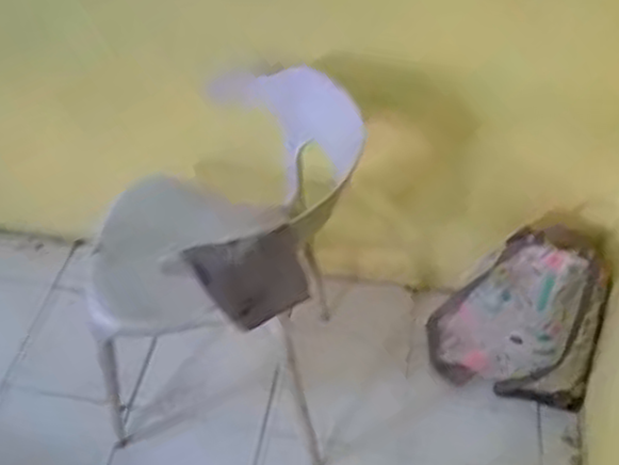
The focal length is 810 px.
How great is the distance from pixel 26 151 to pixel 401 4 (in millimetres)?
821

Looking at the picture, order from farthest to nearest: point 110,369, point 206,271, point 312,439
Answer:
point 312,439 > point 110,369 > point 206,271

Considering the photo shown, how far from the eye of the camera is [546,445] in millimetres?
1728

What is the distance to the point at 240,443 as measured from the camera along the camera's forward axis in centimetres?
167.8

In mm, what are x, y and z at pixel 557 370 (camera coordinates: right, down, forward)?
(528, 294, 1732)

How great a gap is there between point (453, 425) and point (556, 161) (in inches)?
25.44

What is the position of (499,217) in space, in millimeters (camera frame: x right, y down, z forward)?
(463, -38, 1987)

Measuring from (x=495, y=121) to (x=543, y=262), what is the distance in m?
0.394

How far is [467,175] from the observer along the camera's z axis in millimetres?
1944

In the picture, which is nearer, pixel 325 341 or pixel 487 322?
pixel 487 322

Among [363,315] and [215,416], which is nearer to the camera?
[215,416]

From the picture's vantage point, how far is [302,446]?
1.681m

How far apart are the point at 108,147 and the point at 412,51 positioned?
2.236 ft

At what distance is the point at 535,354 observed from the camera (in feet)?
5.613

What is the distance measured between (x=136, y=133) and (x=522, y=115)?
0.855m

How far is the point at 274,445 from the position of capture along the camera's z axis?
5.510 ft

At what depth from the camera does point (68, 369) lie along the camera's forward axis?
1505 millimetres

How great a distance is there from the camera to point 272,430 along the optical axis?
1.682m

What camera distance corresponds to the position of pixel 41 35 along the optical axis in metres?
1.107

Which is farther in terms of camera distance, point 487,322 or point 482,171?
point 482,171

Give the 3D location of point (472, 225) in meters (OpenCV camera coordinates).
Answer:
(0.404, -0.017, 2.013)

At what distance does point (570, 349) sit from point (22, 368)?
1.091m

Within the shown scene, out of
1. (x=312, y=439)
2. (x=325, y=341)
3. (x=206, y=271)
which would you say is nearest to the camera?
(x=206, y=271)
